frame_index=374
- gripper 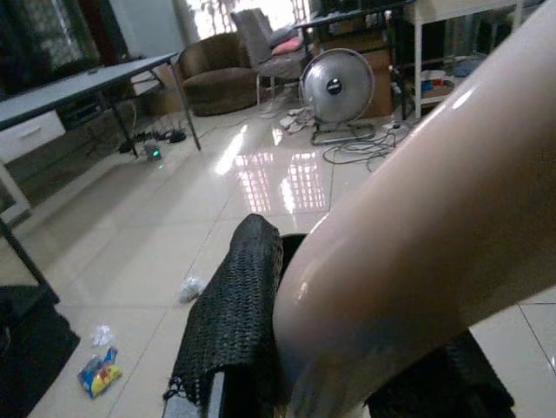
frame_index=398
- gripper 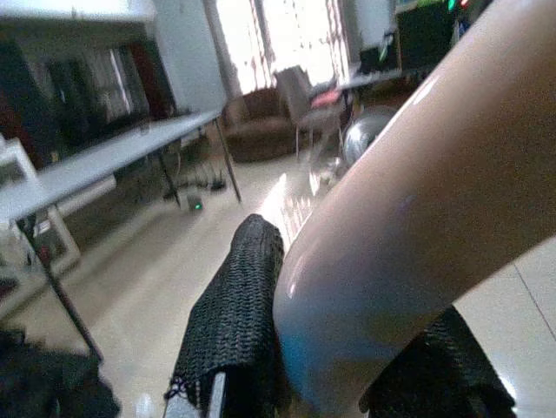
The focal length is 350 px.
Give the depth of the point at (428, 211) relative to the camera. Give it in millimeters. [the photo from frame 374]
Approx. 60 millimetres
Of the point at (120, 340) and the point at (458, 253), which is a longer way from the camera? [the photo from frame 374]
The point at (120, 340)
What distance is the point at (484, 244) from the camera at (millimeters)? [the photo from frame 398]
Approx. 65 millimetres
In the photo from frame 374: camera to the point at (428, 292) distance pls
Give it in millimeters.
Approx. 66 millimetres
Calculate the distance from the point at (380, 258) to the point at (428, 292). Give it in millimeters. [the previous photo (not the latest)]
Approx. 11 millimetres
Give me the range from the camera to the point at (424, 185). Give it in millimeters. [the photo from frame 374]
Approx. 61 millimetres
